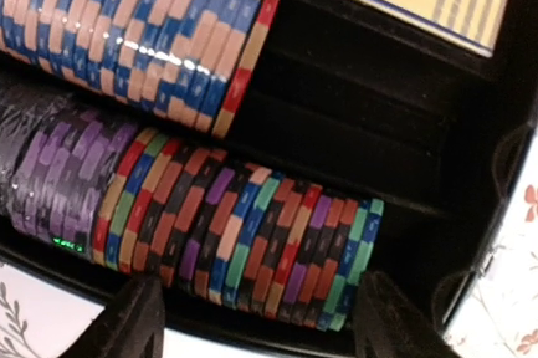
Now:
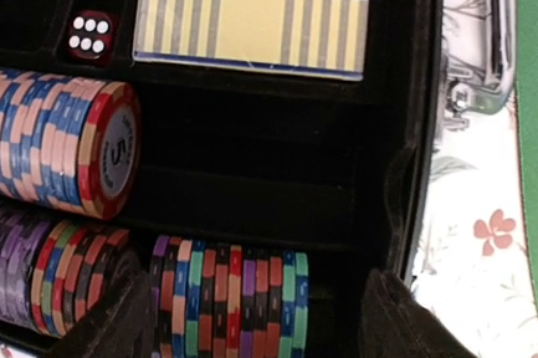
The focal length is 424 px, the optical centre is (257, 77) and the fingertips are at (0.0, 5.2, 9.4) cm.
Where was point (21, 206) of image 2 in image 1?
[98, 103]
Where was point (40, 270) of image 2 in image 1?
[122, 177]
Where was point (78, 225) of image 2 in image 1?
[171, 135]
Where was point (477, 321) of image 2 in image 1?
[505, 284]
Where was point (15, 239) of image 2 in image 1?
[93, 137]
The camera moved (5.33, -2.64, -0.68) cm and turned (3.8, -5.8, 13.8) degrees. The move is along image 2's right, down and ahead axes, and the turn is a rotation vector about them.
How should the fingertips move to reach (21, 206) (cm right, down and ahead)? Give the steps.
Same point in image 1: (98, 103)
Lens distortion: too large to triangulate
Depth by eye ≈ 11.4 cm
Right of the camera ≈ -7.4 cm
Down from the camera ≈ 4.0 cm
Offset = (right, down, depth) − fingertips = (-7.4, 4.0, 11.4) − (0.0, 5.2, 9.4) = (-7.4, -1.2, 2.0) cm
Is that point where the fingertips would close? no
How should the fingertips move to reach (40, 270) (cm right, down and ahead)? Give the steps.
Same point in image 1: (122, 177)
Lens distortion: too large to triangulate
Depth by eye ≈ 9.8 cm
Right of the camera ≈ -6.0 cm
Down from the camera ≈ 5.3 cm
Offset = (right, down, depth) − fingertips = (-6.0, 5.3, 9.8) − (0.0, 5.2, 9.4) = (-6.0, 0.1, 0.4) cm
Is that point where the fingertips would close? no
